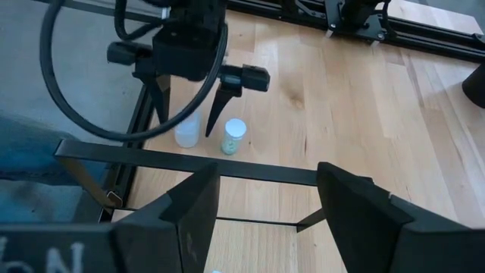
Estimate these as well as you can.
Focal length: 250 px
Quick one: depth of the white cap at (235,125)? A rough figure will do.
31 centimetres
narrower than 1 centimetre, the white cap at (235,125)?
nope
